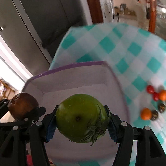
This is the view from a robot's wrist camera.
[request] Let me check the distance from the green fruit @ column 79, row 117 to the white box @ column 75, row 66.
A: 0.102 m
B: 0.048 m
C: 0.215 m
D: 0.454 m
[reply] C
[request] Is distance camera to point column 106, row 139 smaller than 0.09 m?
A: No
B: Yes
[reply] A
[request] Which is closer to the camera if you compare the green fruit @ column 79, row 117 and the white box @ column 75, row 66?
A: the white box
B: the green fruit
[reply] B
